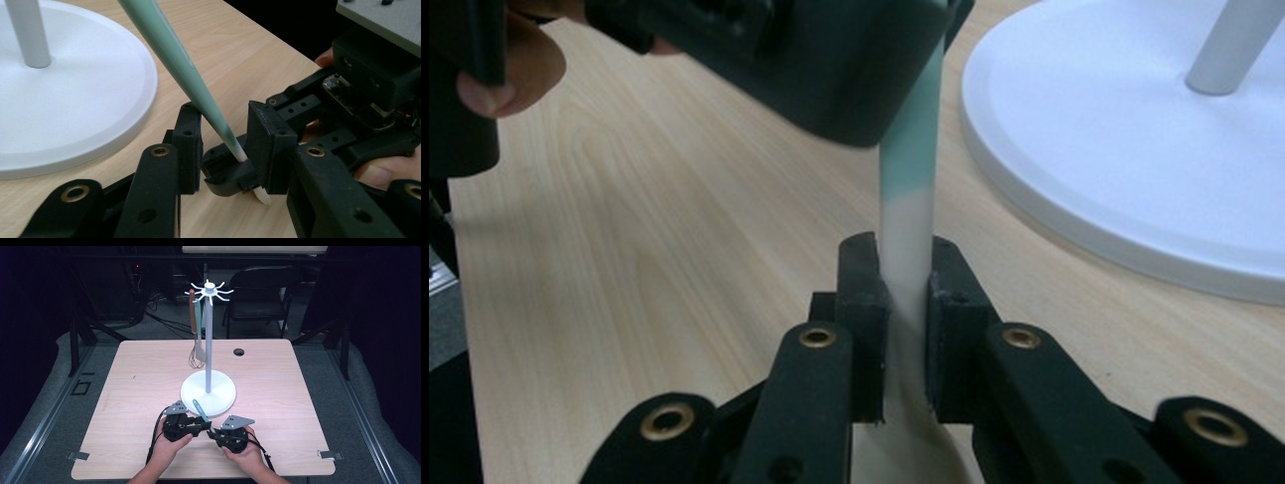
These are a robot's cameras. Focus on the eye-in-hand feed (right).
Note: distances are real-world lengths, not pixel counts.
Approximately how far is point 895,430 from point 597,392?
0.342ft

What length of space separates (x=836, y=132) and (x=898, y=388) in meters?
0.054

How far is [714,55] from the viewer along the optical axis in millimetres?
61

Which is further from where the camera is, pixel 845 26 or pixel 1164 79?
pixel 1164 79

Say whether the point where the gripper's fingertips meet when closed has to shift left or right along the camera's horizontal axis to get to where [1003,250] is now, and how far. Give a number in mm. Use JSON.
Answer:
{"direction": "right", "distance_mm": 44}

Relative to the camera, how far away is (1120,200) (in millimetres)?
153

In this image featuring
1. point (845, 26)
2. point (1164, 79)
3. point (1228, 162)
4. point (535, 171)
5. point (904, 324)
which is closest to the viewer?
point (845, 26)

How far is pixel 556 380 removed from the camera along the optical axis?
0.148 meters

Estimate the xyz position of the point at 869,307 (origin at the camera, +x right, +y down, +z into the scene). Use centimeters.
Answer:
(0.2, 1.1, 7.3)

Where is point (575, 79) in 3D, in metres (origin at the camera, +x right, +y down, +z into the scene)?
(-0.185, -0.107, 0.288)

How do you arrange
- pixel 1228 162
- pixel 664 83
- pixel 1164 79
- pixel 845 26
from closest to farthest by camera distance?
pixel 845 26
pixel 1228 162
pixel 1164 79
pixel 664 83

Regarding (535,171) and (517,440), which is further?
(535,171)

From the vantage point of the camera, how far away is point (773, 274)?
0.164 metres

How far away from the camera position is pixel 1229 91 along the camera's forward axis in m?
0.179

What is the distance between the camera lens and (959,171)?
7.33 inches

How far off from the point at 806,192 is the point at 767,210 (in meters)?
0.018

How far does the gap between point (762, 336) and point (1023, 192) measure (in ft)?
0.352

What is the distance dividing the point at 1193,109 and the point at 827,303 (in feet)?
0.597

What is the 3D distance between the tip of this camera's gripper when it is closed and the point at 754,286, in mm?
69

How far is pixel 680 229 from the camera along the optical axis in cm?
18.6

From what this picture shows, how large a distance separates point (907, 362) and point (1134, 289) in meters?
0.099

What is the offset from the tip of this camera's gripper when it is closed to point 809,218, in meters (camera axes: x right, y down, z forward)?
(-0.028, -0.016, 0.068)

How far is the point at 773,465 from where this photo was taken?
4.7 cm

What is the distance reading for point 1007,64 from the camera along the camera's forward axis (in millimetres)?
214

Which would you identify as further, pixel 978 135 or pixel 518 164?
pixel 518 164

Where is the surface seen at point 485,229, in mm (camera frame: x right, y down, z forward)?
(-172, -6, 203)

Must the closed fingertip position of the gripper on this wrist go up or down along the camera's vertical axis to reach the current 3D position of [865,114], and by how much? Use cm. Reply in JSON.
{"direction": "up", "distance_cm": 2.4}
